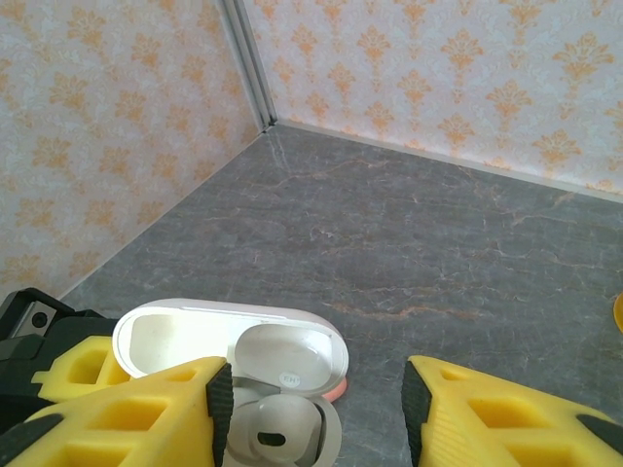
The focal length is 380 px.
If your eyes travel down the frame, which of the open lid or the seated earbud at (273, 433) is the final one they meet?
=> The seated earbud
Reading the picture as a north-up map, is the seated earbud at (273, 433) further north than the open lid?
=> No
